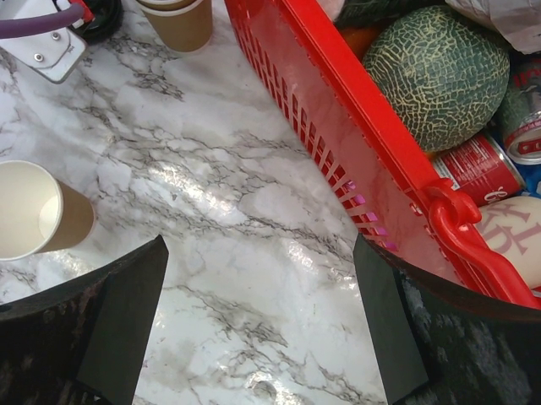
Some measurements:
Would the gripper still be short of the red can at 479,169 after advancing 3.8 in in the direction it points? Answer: yes
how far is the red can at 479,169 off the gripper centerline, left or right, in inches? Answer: right by 7.5 in
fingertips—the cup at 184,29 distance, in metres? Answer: around 0.303 m
